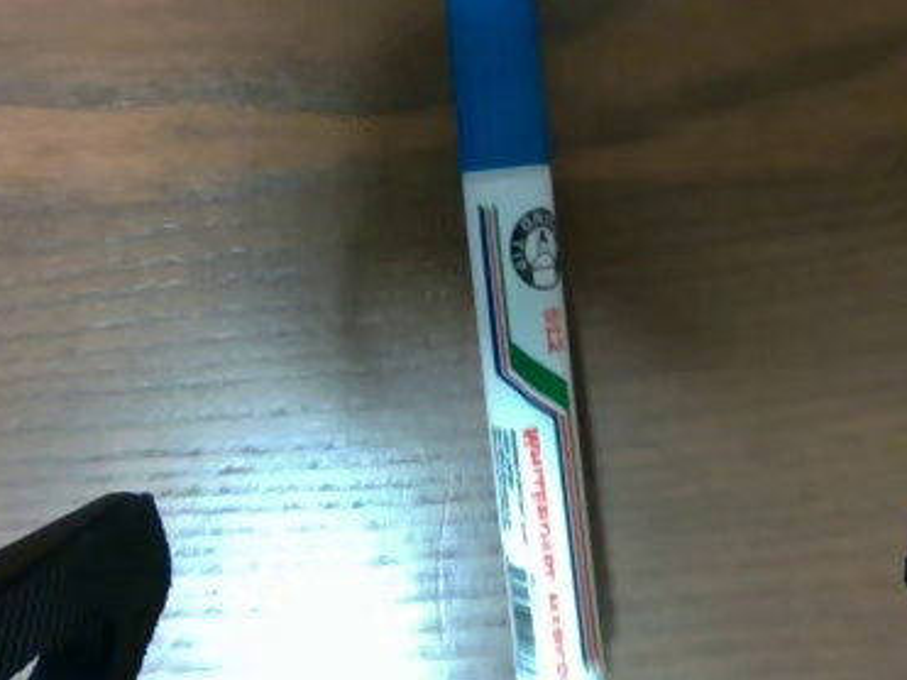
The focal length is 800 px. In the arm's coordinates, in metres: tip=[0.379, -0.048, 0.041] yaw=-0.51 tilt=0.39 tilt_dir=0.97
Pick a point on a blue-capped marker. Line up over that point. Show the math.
Blue-capped marker: pixel (495, 25)
Where the gripper would land: (519, 461)
Offset right in the image ~ -0.004 m
Offset up in the image ~ 0.071 m
Image right, in the arm's axes = (cos(yaw), sin(yaw)) = (cos(-0.51), sin(-0.51)) = (0.873, -0.488)
Image up, in the arm's axes = (-sin(yaw), cos(yaw)) = (0.488, 0.873)
Move = offset right * image right + offset up * image up = -0.004 * (0.873, -0.488) + 0.071 * (0.488, 0.873) = (0.031, 0.064) m
New position = tip + move = (0.379, -0.048) + (0.031, 0.064) = (0.410, 0.016) m
Distance to move = sqrt(0.031**2 + 0.064**2) = 0.071 m
Already lined up (within 0.02 m)? 0.071 >= 0.02, so no
